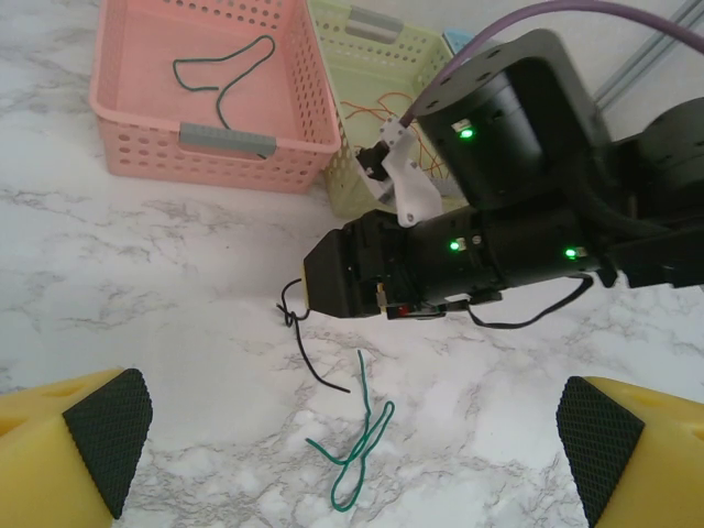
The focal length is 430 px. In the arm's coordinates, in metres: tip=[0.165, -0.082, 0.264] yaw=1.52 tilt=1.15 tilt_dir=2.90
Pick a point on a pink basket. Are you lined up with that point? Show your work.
Pink basket: at (162, 132)
Spot straight below the gripper: (210, 499)
Offset right in the picture ≈ -0.097 m
Offset up in the picture ≈ 0.248 m
Picture right, in the arm's axes = (cos(yaw), sin(yaw)) = (cos(1.52), sin(1.52)) = (0.051, 0.999)
Picture up, in the arm's axes = (-sin(yaw), cos(yaw)) = (-0.999, 0.051)
Move = offset right × picture right + offset up × picture up = -0.097 × (0.051, 0.999) + 0.248 × (-0.999, 0.051) = (-0.253, -0.084) m
Goal = tip + move = (0.165, -0.082) + (-0.253, -0.084) = (-0.088, -0.166) m
Length of the move = √((-0.253)² + (-0.084)²) = 0.267 m
Lined up (within 0.02 m)? 0.267 ≥ 0.02, so no
